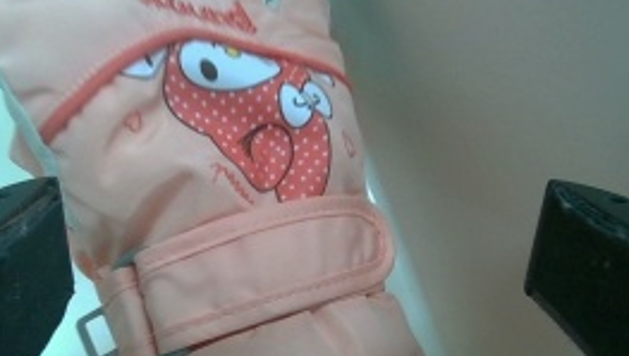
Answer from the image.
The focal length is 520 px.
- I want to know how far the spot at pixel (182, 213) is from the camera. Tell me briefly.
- The estimated depth of the spot at pixel (182, 213) from the camera is 117 millimeters.
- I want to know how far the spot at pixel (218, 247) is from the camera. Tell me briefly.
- The estimated depth of the spot at pixel (218, 247) from the camera is 113 millimeters.
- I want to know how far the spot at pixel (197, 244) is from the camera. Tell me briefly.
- The estimated depth of the spot at pixel (197, 244) from the camera is 112 millimeters.
